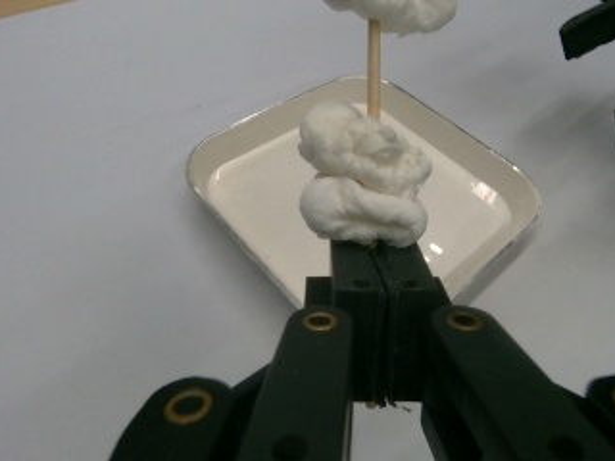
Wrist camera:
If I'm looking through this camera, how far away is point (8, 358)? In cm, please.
Measured from the camera, point (8, 358) is 17.5 cm away.
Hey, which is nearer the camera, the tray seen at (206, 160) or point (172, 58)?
When the tray seen at (206, 160) and point (172, 58) are compared by distance to the camera, the closer is the tray seen at (206, 160).
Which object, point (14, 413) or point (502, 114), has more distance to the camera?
Of point (14, 413) and point (502, 114), the more distant from the viewpoint is point (502, 114).
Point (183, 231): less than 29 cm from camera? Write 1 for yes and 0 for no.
1
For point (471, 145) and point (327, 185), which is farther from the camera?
Of point (471, 145) and point (327, 185), the more distant from the viewpoint is point (471, 145).
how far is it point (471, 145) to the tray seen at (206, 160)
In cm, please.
Point (471, 145) and the tray seen at (206, 160) sit about 15.4 cm from each other.
